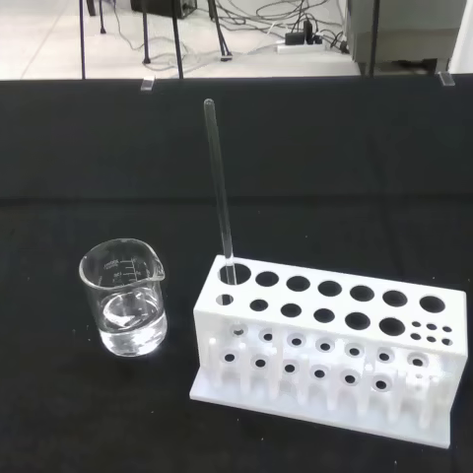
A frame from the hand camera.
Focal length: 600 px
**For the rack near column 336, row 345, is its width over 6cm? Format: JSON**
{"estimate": true}

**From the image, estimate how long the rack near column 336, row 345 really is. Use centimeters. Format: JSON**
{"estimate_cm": 22.6}

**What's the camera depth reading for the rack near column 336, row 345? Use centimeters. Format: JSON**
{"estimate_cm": 50.0}

